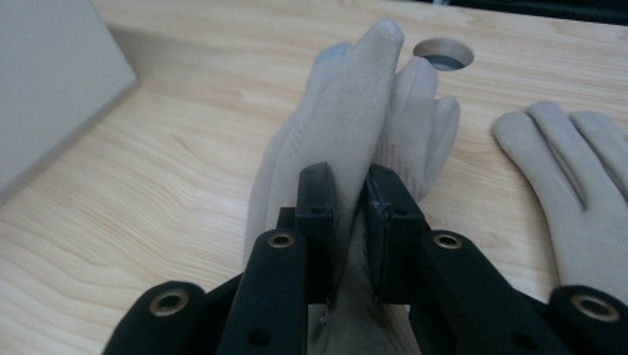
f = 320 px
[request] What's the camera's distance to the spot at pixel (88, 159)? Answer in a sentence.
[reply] In this image, the depth of the spot at pixel (88, 159) is roughly 229 mm.
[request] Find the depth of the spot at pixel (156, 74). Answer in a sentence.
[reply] Along the camera's viewing axis, the spot at pixel (156, 74) is 286 mm out.
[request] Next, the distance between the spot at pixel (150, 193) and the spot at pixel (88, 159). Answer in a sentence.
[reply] Measured point to point, the spot at pixel (150, 193) and the spot at pixel (88, 159) are 65 mm apart.
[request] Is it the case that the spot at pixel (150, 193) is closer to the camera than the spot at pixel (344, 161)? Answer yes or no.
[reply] No
